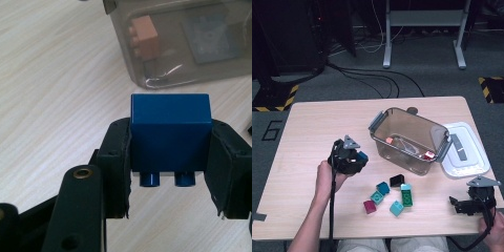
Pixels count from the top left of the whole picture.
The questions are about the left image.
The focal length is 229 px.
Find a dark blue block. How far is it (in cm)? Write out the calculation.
Location: (170, 130)
Opposite edges: (171, 94), (171, 171)
Size in pixels = 171 - 94 = 77 px
Physical size ~ 3.4 cm
Depth = focal length * physical size / size in pixels = 229 * 3.4 / 77 = 10.1 cm
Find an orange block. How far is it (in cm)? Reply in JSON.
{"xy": [145, 35], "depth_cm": 16.2}
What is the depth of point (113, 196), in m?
0.08
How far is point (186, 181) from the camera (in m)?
0.10
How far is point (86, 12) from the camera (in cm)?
29.7
